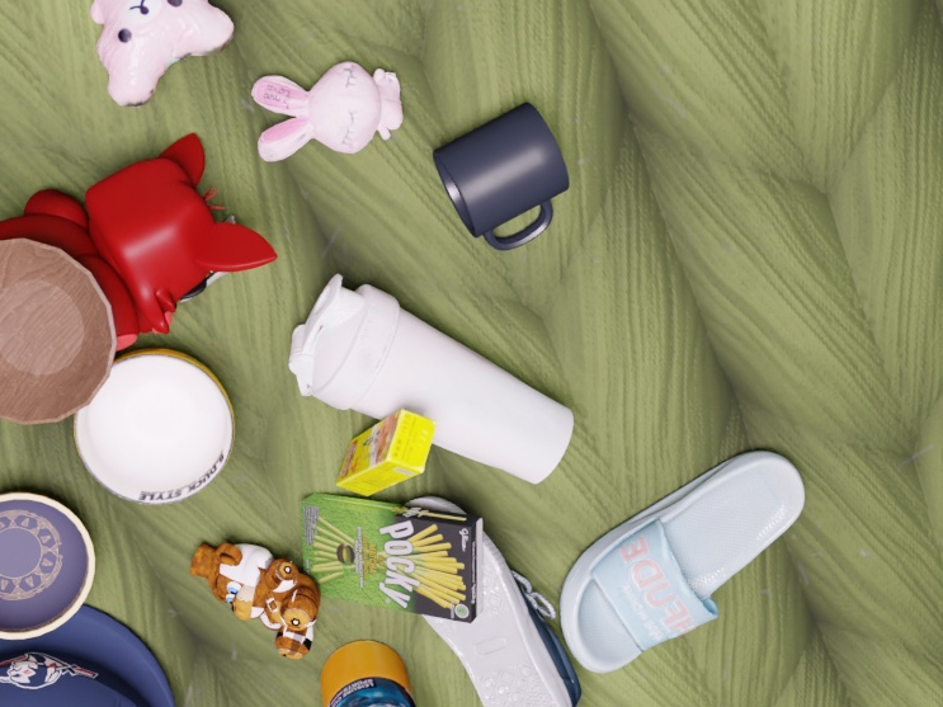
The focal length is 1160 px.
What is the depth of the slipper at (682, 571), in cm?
97.7
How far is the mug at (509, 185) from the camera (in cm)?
87.2
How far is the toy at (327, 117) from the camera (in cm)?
84.5
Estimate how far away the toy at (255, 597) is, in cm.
93.8
